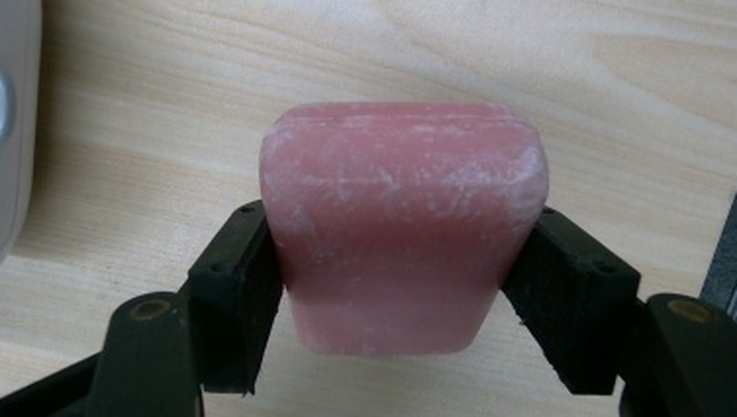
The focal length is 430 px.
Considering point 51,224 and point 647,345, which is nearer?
point 647,345

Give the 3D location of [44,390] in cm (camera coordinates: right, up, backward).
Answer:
(-4.6, -2.6, -6.0)

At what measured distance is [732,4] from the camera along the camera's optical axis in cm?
13.1

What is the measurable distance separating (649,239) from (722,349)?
94 millimetres

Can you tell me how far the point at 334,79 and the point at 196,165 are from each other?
2.12 inches

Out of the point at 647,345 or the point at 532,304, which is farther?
the point at 532,304

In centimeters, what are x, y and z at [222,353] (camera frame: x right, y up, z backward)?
(-2.5, -2.5, -7.2)

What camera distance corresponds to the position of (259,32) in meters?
0.134

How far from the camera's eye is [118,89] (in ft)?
0.449

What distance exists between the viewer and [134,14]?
0.437ft

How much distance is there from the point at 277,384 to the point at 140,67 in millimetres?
118

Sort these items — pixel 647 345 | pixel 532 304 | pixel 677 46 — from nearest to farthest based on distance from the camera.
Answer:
pixel 647 345
pixel 532 304
pixel 677 46

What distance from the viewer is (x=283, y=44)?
134 mm

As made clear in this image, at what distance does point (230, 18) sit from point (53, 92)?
2.56 inches

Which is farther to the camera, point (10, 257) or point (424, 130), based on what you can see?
point (10, 257)

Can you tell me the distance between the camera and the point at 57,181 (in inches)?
5.59

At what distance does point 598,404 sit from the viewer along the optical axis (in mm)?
151

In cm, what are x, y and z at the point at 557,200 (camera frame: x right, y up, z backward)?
(6.2, 0.3, -14.0)

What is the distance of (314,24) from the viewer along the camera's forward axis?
0.437 ft

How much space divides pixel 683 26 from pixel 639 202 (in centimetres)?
5.5

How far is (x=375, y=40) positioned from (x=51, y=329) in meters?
0.153

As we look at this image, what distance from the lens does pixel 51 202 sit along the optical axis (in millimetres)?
143

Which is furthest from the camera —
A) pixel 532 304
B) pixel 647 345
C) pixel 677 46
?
pixel 677 46
